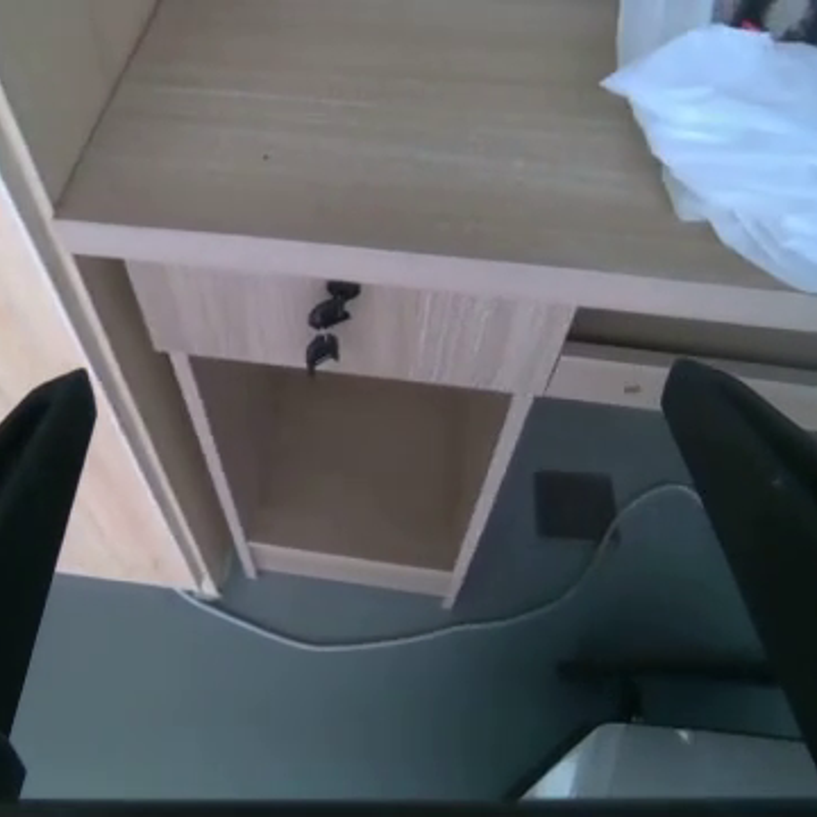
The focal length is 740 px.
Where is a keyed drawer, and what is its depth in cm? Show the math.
Pixel: (425, 337)
Endpoints: (141, 304), (559, 351)
Size in pixels = sqrt((559 - 141)^2 + (351 - 304)^2) = 421 px
Real size ≈ 28.0 cm
Depth = focal length * real size / size in pixels = 740 * 28.0 / 421 = 49.2 cm
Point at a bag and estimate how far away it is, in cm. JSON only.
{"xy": [793, 146], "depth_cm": 34.8}
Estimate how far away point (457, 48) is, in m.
0.505
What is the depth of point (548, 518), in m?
1.043
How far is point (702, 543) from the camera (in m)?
1.030
